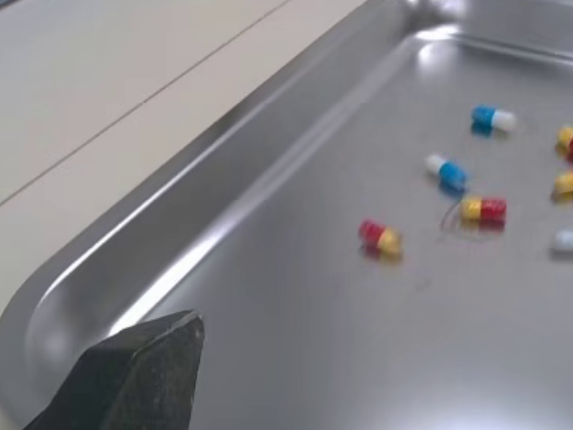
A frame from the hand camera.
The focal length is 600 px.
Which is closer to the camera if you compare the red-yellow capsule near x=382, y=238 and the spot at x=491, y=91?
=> red-yellow capsule near x=382, y=238
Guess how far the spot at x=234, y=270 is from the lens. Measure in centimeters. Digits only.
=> 22.8
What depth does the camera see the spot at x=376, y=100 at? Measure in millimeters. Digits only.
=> 299
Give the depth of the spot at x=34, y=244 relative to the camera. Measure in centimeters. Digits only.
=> 25.2
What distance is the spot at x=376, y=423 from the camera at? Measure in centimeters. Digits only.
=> 17.1
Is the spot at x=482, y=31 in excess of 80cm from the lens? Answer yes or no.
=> no
